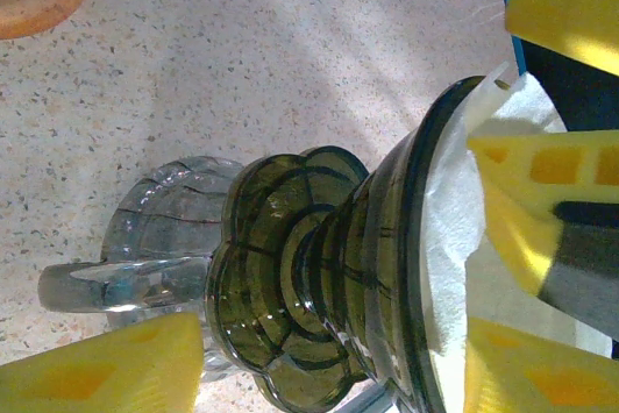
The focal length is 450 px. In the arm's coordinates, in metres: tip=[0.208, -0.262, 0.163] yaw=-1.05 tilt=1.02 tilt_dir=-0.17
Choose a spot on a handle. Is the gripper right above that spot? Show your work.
Handle: pixel (128, 287)
Where the gripper would land: (71, 308)
Gap right in the picture ≈ -0.007 m (as if seen from straight overhead; perspective puts the point's pixel right of the landing spot)
Gap up in the picture ≈ 0.010 m
Picture right, in the arm's axes = (cos(yaw), sin(yaw)) = (cos(-1.05), sin(-1.05)) = (0.498, -0.867)
Picture up, in the arm's axes = (-sin(yaw), cos(yaw)) = (0.867, 0.498)
Move = gap right * picture right + gap up * picture up = -0.007 * (0.498, -0.867) + 0.010 * (0.867, 0.498) = (0.005, 0.011) m
New position = tip + move = (0.208, -0.262) + (0.005, 0.011) = (0.213, -0.251) m
Distance to move = sqrt(0.005^2 + 0.011^2) = 0.012 m
Lined up (within 0.02 m)? 0.012 < 0.02, so yes
